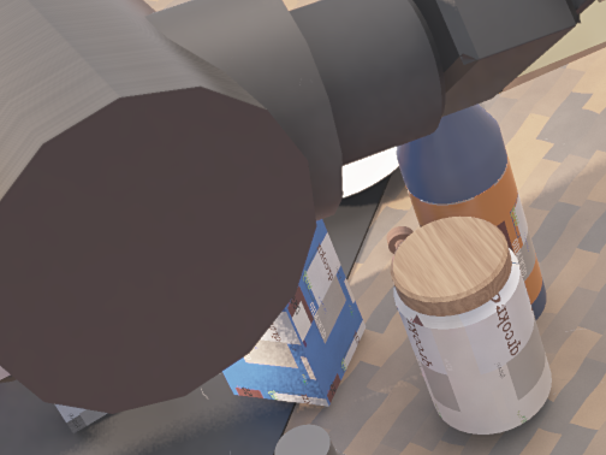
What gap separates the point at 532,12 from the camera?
1.430 ft

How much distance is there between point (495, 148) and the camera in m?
0.813

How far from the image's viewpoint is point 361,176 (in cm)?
104.0

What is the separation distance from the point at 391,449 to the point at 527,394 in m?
0.091

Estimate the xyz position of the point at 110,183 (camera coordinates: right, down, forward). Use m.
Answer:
(-0.051, -0.012, 0.380)

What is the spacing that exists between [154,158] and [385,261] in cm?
60.2

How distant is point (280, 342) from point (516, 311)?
151mm

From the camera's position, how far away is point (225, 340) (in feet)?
1.398

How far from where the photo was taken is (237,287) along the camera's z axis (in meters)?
0.419

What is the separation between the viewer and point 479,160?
80.6 centimetres

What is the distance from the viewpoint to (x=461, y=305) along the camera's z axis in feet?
2.518

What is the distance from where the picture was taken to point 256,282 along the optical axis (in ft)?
1.383

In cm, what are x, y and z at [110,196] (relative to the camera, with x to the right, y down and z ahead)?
(-5.1, -0.8, 38.2)
